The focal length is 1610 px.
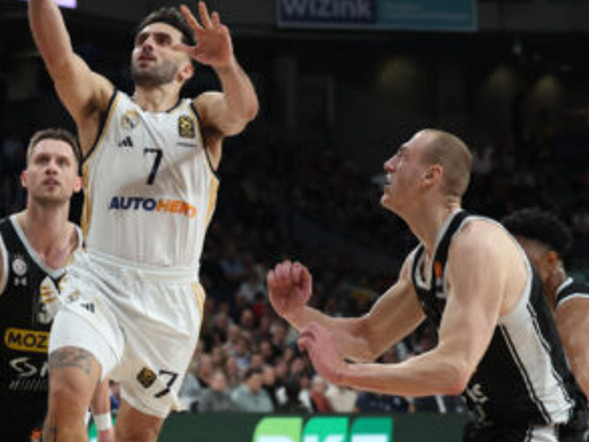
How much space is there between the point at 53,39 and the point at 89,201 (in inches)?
28.0

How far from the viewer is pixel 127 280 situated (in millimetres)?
6365

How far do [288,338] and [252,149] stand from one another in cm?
1087

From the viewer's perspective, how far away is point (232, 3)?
31617 millimetres

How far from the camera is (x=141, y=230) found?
6.41m

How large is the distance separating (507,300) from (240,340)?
14.1 meters

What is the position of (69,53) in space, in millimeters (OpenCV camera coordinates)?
(-889, -665, 6306)

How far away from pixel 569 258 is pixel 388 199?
83.6 feet

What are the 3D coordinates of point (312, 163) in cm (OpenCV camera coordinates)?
(37, -119, 3355)

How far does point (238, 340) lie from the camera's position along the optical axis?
64.6 feet

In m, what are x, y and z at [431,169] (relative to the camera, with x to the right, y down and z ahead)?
(0.49, -0.18, 5.85)

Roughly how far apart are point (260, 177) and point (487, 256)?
1009 inches

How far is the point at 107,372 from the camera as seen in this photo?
20.4ft

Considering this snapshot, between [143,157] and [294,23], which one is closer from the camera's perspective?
[143,157]

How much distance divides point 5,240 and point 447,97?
32.9 m

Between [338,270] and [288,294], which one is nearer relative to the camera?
[288,294]

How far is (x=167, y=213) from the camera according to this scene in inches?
254

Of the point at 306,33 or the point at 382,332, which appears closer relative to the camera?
the point at 382,332

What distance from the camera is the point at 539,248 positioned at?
7092mm

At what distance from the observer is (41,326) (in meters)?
6.89

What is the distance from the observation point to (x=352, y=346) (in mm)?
6303
